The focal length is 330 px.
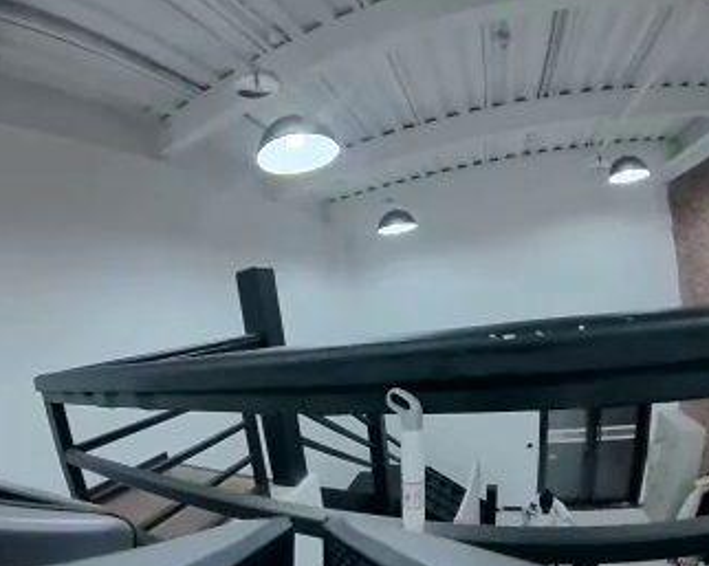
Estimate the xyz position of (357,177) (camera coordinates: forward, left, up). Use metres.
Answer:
(5.212, -0.066, 1.636)

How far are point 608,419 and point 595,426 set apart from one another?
25.1 centimetres

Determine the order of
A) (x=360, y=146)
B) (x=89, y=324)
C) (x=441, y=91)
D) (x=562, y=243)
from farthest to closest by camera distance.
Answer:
1. (x=562, y=243)
2. (x=360, y=146)
3. (x=441, y=91)
4. (x=89, y=324)

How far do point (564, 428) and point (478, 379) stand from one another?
20.469 ft

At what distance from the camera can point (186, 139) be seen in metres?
2.611

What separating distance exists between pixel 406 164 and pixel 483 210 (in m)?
1.411

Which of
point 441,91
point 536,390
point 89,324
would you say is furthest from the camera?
point 441,91

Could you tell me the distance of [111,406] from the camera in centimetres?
51.8

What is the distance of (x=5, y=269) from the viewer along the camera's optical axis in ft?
4.569

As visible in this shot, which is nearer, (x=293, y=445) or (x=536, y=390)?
(x=536, y=390)

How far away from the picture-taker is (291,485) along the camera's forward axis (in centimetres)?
155.0

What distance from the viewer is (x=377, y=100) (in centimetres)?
327.4

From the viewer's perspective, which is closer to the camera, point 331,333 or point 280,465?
point 280,465

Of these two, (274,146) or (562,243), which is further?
(562,243)

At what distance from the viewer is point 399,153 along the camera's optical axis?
3.927 m

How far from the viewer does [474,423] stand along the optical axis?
5.102 metres

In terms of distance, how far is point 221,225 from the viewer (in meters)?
3.305

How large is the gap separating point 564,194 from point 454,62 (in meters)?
3.144

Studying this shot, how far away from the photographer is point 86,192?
6.542ft

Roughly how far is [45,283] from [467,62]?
372.8cm

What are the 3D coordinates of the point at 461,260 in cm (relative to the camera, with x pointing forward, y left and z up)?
(534.7, -169.7, 37.7)

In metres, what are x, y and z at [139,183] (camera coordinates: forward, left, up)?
(2.442, 1.728, 0.892)

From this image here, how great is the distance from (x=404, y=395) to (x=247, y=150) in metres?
3.910
